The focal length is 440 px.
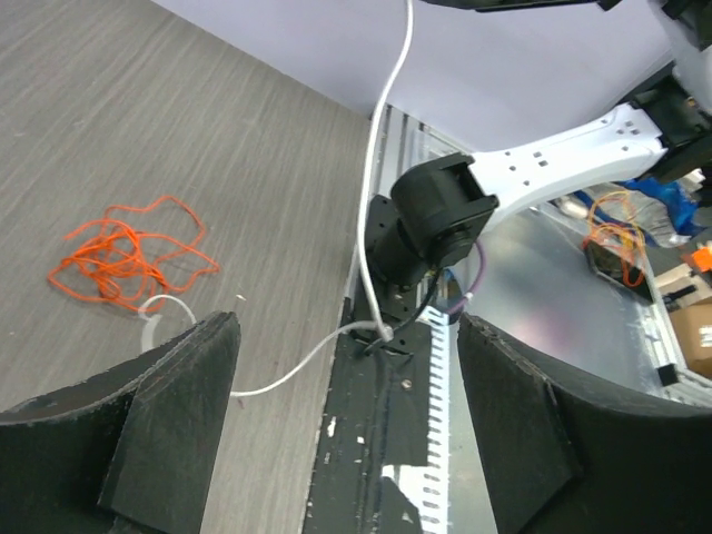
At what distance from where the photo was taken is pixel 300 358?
1.263 feet

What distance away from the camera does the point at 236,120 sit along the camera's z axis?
50.0cm

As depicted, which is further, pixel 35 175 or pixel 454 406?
pixel 454 406

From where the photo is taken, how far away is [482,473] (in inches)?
16.19

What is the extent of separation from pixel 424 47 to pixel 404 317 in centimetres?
38.4

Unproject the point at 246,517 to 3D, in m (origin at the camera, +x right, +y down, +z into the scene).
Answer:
(-0.077, 0.173, 0.302)

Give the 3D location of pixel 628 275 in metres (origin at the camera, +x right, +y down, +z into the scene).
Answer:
(0.457, 0.010, 0.731)

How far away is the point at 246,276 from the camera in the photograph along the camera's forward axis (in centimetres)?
40.2

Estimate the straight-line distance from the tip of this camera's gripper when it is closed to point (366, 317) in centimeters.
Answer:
29.0

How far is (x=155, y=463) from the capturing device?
0.086 metres

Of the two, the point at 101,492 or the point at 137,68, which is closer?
the point at 101,492

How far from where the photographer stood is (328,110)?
0.595 m

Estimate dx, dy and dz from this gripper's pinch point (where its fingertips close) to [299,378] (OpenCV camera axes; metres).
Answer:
(-0.046, 0.076, 0.226)

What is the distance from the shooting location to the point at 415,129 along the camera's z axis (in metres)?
0.674

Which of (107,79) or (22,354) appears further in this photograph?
(107,79)

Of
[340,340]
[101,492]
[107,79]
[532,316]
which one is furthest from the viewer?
[532,316]

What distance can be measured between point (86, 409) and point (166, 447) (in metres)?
0.028

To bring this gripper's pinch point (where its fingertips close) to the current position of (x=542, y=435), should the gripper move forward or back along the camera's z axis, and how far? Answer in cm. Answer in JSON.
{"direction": "back", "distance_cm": 6.5}

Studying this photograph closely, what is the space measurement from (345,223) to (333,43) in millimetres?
276

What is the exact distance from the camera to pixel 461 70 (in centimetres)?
61.7

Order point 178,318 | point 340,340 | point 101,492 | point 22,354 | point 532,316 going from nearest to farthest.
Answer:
1. point 101,492
2. point 22,354
3. point 178,318
4. point 340,340
5. point 532,316

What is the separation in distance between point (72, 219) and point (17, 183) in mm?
50

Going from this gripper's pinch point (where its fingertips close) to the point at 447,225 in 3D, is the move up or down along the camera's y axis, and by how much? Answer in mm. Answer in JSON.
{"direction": "up", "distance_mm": 54}

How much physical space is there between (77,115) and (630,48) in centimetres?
66.5

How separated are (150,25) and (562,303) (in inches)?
25.30

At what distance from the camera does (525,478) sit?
0.303 feet

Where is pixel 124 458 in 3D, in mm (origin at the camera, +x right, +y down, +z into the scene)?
(-40, 33, 75)
